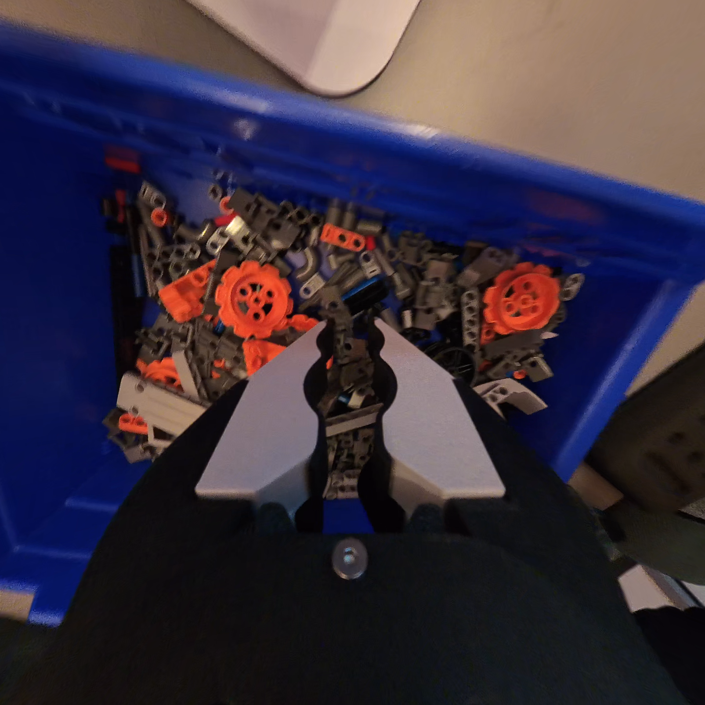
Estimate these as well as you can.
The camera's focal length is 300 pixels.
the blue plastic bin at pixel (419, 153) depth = 6.7 cm
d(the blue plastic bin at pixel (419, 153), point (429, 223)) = 6.7 cm
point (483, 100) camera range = 14.4 cm
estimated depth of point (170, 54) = 13.9 cm
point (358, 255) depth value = 16.5 cm
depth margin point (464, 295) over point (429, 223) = 3.2 cm
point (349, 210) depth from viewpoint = 13.6 cm
